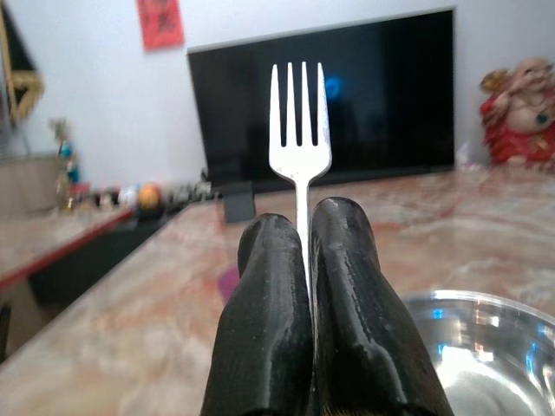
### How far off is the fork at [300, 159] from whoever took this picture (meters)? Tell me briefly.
In camera coordinates, the fork at [300, 159] has a depth of 0.126 meters.

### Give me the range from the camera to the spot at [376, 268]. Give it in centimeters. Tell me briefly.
The spot at [376, 268] has a depth from the camera of 7.3 centimeters.

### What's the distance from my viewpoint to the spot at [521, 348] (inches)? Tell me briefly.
The range from the camera to the spot at [521, 348] is 9.8 inches.

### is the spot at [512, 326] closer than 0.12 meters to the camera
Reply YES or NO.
NO.

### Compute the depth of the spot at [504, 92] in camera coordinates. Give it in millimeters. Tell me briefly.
The camera sees the spot at [504, 92] at a depth of 1309 millimeters.

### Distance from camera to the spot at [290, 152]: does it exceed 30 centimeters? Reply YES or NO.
NO.

